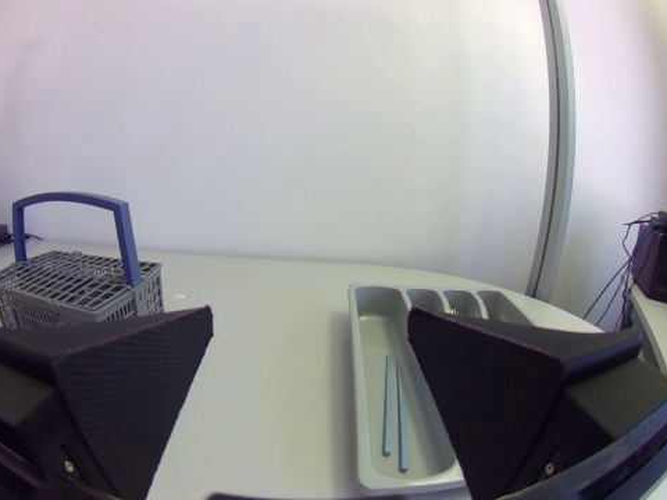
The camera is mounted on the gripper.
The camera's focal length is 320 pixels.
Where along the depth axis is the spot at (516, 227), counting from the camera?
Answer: 84.2 centimeters
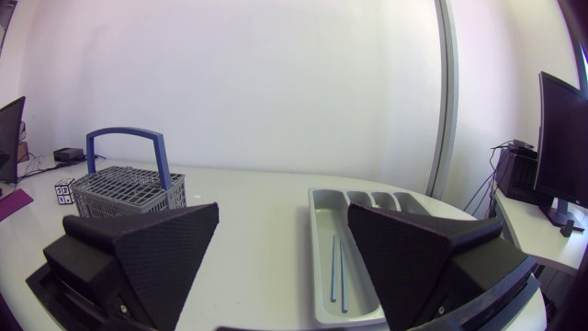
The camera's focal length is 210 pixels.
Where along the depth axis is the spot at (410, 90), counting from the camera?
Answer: 74.9 centimeters
